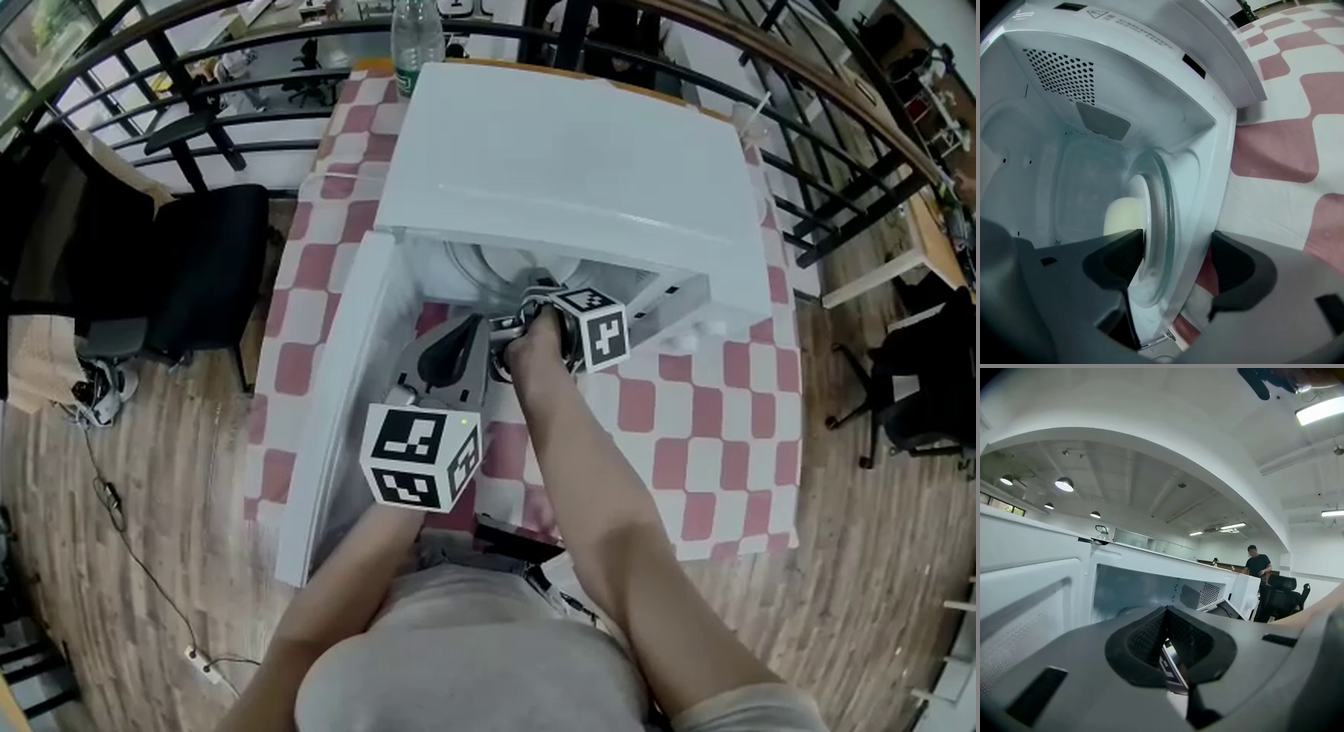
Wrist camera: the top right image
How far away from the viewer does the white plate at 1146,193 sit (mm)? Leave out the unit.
117
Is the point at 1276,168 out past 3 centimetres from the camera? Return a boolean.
True
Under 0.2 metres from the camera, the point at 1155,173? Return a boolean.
True
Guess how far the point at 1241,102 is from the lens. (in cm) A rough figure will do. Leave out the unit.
7
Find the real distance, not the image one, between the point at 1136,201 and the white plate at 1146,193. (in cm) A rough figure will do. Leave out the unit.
3
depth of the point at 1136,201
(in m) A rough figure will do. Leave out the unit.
0.14
